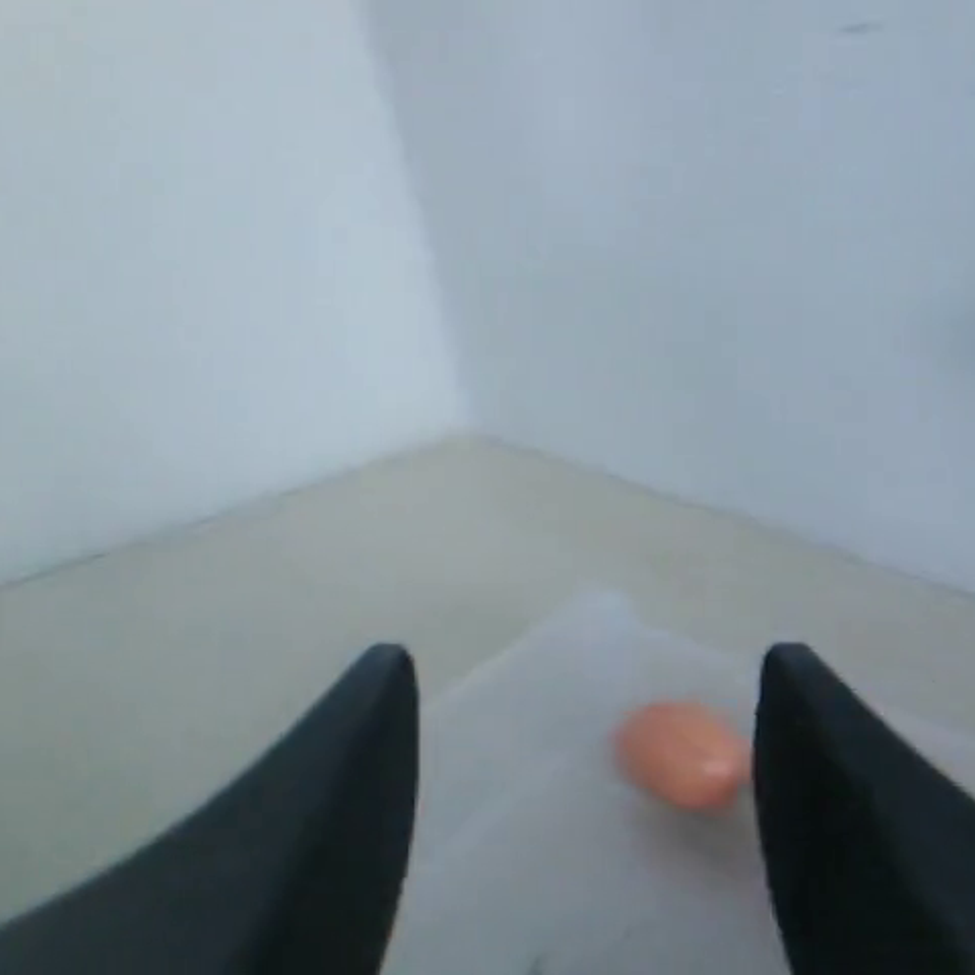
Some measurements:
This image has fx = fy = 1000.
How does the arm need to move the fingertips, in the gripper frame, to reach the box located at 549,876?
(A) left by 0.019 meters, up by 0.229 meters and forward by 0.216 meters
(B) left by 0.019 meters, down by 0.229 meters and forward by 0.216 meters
B
